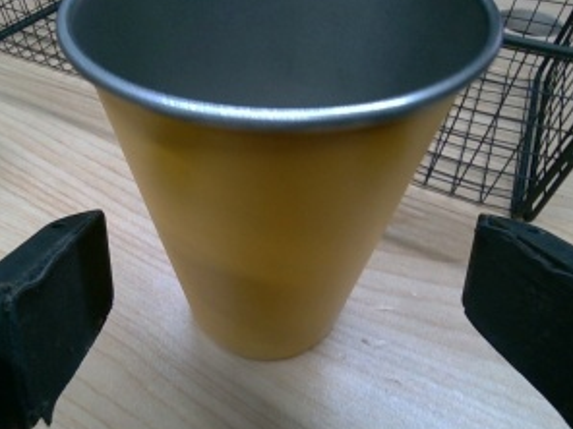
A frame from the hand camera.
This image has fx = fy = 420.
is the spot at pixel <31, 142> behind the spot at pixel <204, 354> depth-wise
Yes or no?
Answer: yes
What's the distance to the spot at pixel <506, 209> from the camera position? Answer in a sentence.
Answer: The spot at pixel <506, 209> has a depth from the camera of 20.5 centimetres.
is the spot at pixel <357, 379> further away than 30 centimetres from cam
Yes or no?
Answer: no
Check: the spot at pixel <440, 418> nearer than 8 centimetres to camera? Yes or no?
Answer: no
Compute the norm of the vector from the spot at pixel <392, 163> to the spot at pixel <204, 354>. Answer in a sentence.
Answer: The distance separating the spot at pixel <392, 163> and the spot at pixel <204, 354> is roughly 10.5 centimetres.
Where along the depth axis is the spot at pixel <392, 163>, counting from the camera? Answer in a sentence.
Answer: The depth of the spot at pixel <392, 163> is 7.7 centimetres.
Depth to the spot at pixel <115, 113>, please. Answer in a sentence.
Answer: The depth of the spot at pixel <115, 113> is 7.1 centimetres.
